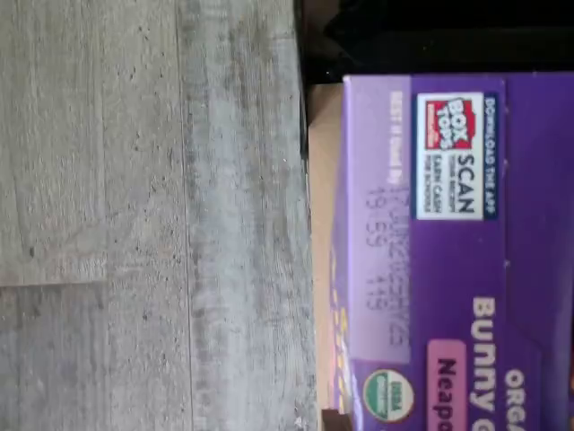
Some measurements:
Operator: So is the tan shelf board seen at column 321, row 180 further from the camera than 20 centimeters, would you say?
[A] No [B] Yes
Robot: B
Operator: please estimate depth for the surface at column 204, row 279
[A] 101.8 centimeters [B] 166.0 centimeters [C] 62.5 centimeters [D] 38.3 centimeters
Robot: D
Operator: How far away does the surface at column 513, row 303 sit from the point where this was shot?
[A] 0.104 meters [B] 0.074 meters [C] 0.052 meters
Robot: A
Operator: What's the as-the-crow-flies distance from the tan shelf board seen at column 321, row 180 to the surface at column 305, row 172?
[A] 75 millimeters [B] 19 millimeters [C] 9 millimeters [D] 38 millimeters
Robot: A
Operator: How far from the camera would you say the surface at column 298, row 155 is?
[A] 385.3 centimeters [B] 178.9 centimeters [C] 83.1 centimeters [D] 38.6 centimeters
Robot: D
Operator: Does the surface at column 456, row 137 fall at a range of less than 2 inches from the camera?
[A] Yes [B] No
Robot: B
